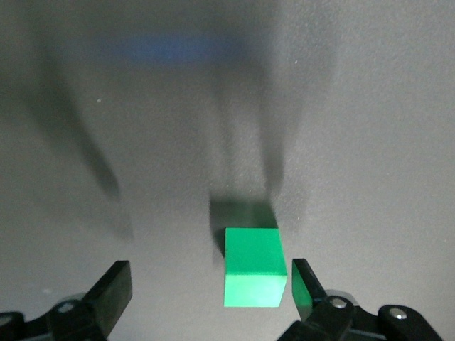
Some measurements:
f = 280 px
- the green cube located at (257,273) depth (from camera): 5.8 inches
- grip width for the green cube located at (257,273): 1.3 inches
